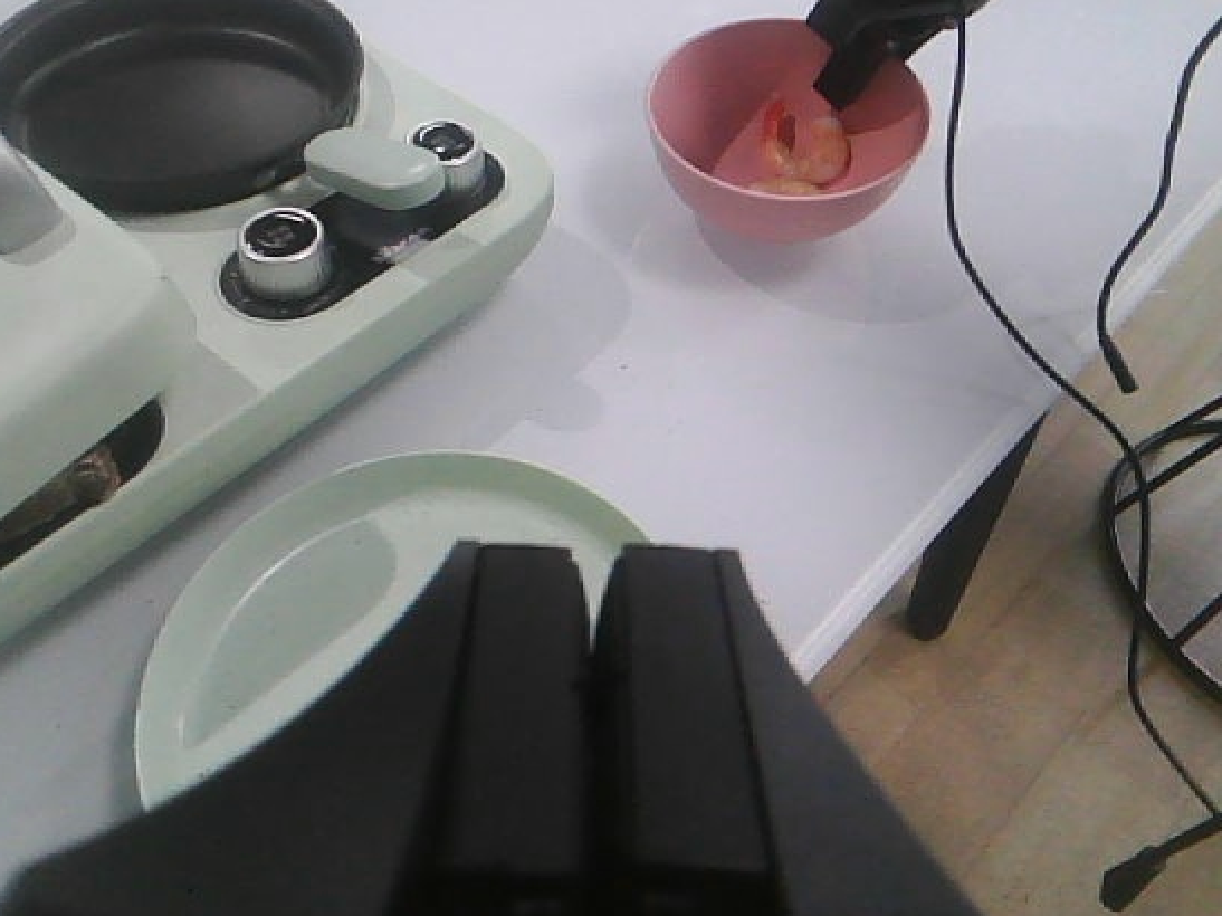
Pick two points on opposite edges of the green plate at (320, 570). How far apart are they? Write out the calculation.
True size ≈ 16.3 cm
Opposite edges: (142, 685), (585, 487)
Size in the image = √((585 − 142)² + (685 − 487)²) = 485 px
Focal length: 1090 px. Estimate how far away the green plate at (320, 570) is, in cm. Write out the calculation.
Depth = focal length × true size ÷ size in the image = 1090 × 16.3 ÷ 485 = 36.6 cm
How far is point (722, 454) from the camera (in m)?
0.458
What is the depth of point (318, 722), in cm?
8.0
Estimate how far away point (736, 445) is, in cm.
46.2
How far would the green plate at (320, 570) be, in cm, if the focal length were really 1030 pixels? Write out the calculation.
Depth = focal length × true size ÷ size in the image = 1030 × 16.3 ÷ 485 = 34.6 cm
